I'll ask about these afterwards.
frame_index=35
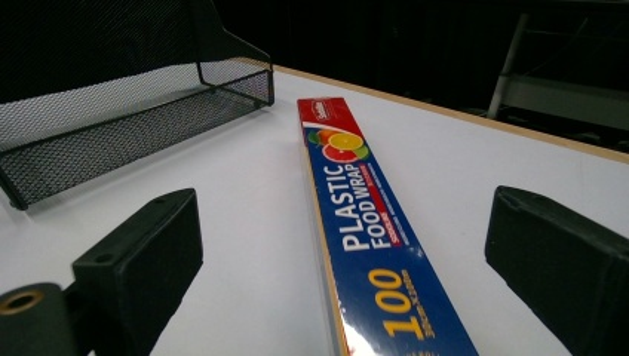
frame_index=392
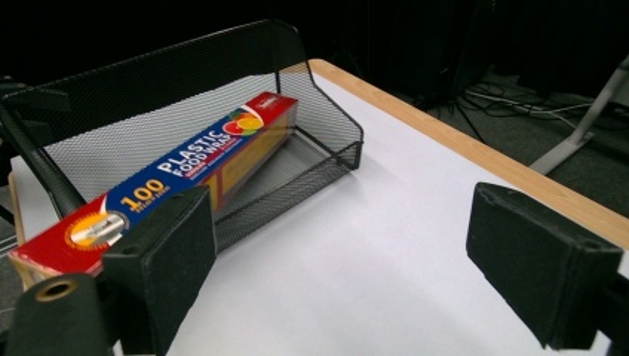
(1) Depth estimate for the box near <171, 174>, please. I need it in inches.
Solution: roughly 11.2 inches
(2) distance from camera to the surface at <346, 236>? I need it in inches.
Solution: roughly 14.3 inches
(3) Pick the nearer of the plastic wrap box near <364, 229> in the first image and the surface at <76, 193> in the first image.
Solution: the plastic wrap box near <364, 229> in the first image
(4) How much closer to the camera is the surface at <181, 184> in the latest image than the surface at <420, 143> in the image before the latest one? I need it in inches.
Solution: 4.3 inches
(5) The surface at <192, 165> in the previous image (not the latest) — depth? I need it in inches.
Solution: roughly 13.5 inches
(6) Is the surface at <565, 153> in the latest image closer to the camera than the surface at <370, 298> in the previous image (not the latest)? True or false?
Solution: false
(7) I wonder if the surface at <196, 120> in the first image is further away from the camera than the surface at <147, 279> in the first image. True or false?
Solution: true
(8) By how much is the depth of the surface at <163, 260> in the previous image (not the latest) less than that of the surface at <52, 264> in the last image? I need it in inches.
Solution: 5.5 inches
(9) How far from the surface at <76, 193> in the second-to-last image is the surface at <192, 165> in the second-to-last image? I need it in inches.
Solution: roughly 4.2 inches
